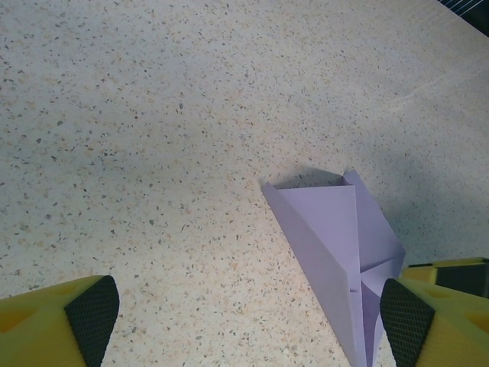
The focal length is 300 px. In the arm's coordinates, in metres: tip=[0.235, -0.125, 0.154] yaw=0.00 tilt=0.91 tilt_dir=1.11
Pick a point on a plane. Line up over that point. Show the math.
Plane: pixel (335, 237)
Spot straight below the gripper: (149, 284)
Offset right in the image ≈ 0.167 m
Offset up in the image ≈ 0.044 m
Image right, in the arm's axes = (cos(yaw), sin(yaw)) = (cos(0.00), sin(0.00)) = (1.000, 0.000)
Image up, in the arm's axes = (-sin(yaw), cos(yaw)) = (0.000, 1.000)
Move = offset right × image right + offset up × image up = 0.167 × (1.000, 0.000) + 0.044 × (0.000, 1.000) = (0.167, 0.044) m
Goal = tip + move = (0.235, -0.125) + (0.167, 0.044) = (0.402, -0.081) m
Distance to move = √(0.167² + 0.044²) = 0.173 m
Lined up before the move (within 0.02 m)? 0.173 ≥ 0.02, so no
